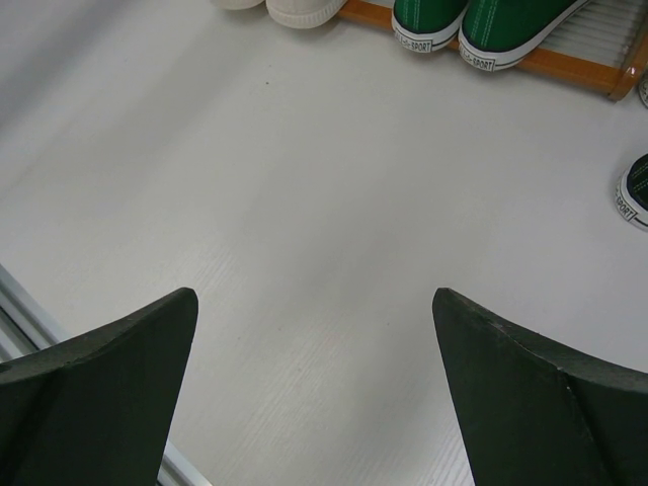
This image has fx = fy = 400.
How far ahead along the tool axis is the rubber sole at pixel (482,60) from the TCP?
Answer: about 27.7cm
Lateral shift needed to align the end effector with the rubber sole at pixel (482,60)?
Answer: 14.8cm right
how far left-right is the white sneaker at pixel (300,17) relative to the hand
Answer: 2.0cm left
How far to go forward till I'm level with the white sneaker at pixel (300,17)?
Answer: about 36.3cm
